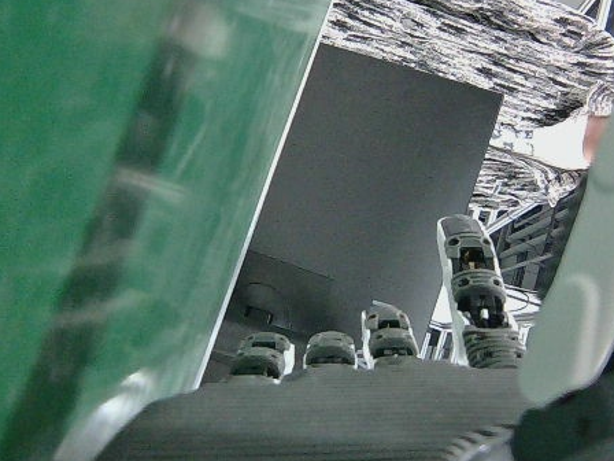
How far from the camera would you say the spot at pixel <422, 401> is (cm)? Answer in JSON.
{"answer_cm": 9}

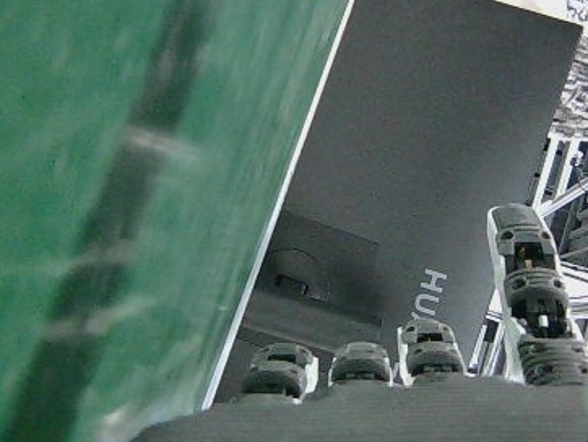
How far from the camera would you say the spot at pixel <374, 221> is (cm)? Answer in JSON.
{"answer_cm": 60}

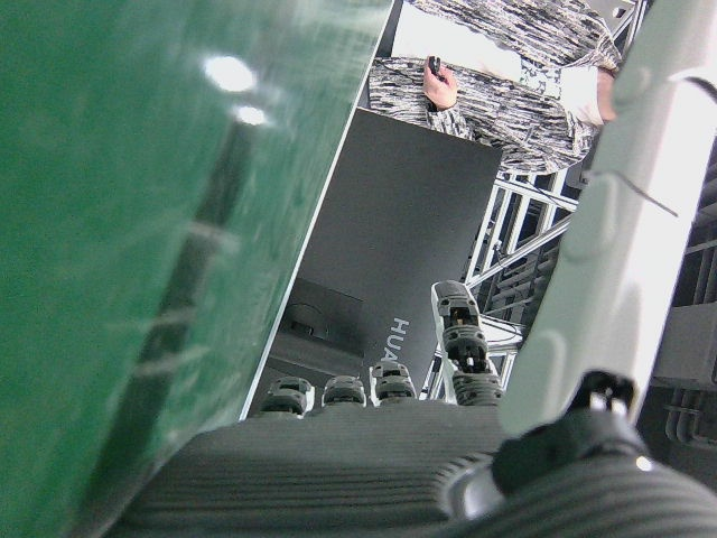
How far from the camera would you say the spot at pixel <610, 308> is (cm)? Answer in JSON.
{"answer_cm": 7}

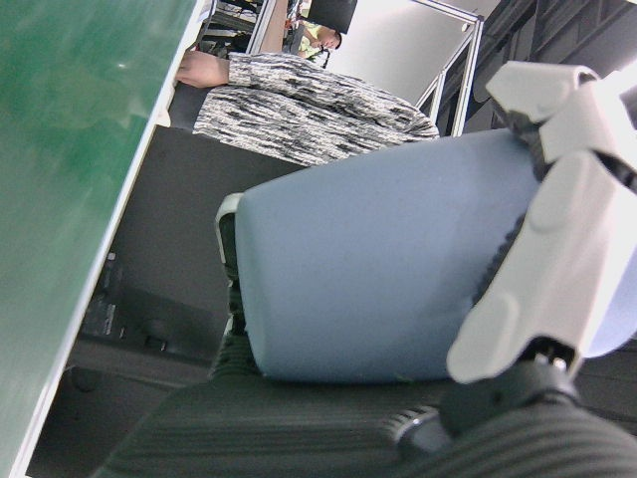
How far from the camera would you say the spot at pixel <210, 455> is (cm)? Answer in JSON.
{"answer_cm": 8}

